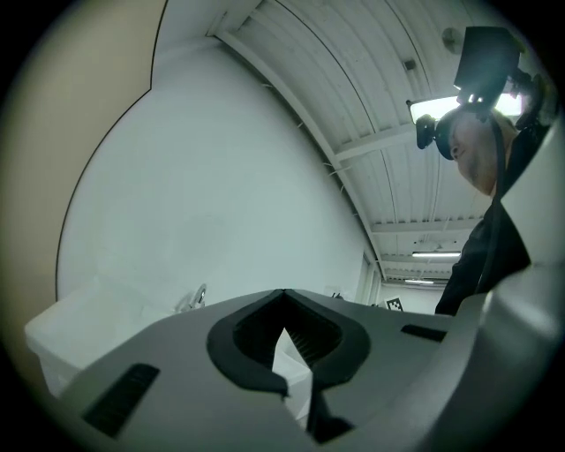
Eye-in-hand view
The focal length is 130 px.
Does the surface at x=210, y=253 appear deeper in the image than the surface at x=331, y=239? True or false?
False
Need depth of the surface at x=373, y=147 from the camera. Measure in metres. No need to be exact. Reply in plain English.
It's about 1.2 metres away.
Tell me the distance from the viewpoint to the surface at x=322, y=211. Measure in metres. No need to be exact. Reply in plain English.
Approximately 1.6 metres.
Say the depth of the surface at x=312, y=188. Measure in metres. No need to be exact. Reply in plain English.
That's 1.5 metres.
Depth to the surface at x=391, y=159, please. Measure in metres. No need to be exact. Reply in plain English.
I'd estimate 1.4 metres.
